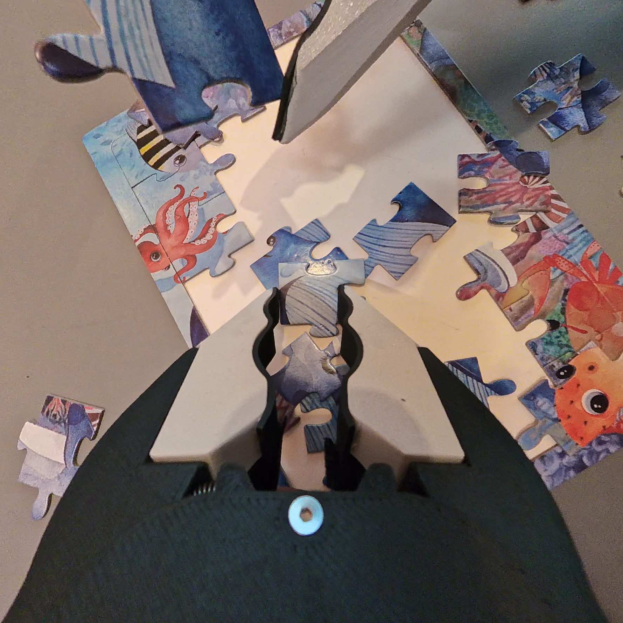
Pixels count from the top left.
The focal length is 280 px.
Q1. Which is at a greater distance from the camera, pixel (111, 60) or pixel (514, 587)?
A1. pixel (111, 60)

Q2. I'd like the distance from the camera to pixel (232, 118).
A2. 17.5cm

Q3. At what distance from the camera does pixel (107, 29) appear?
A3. 6.4cm

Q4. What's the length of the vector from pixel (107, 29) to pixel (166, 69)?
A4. 1.2cm

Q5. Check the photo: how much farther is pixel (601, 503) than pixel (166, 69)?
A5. 6.1cm

